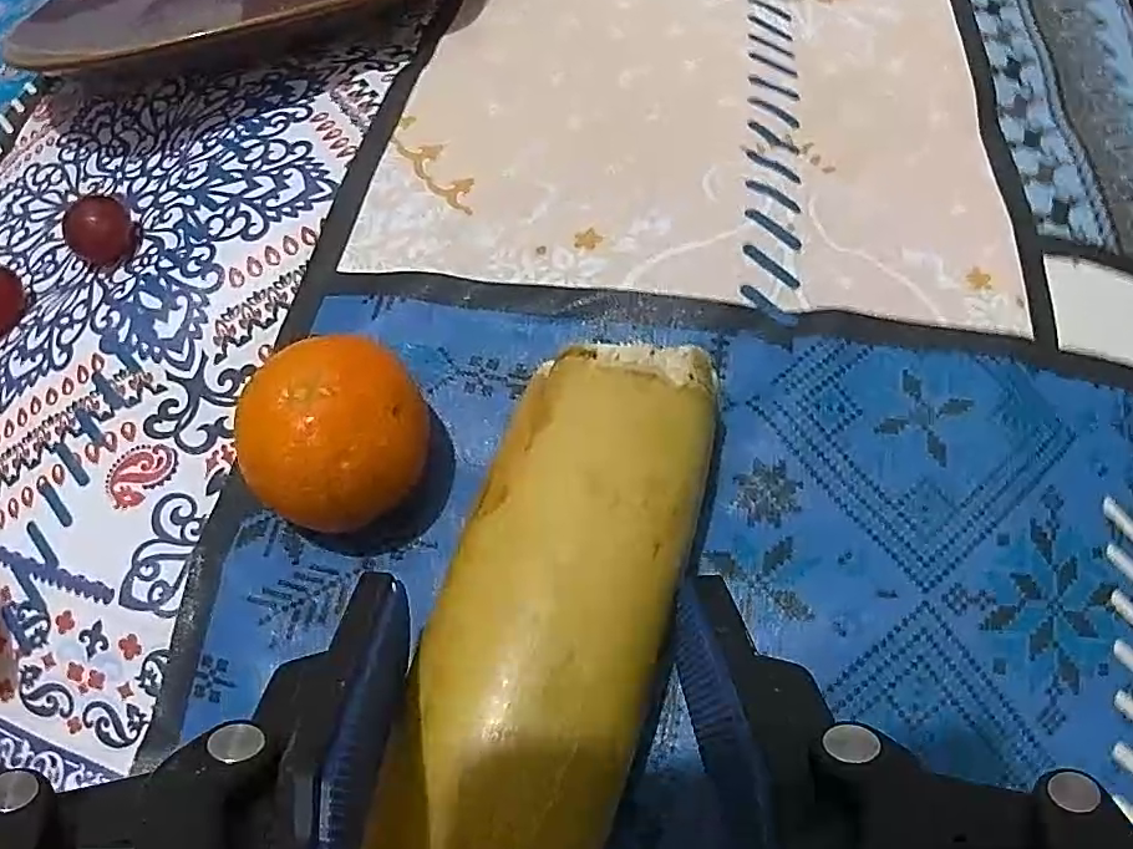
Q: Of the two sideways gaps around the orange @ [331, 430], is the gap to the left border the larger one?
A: no
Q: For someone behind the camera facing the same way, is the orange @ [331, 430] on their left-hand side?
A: yes
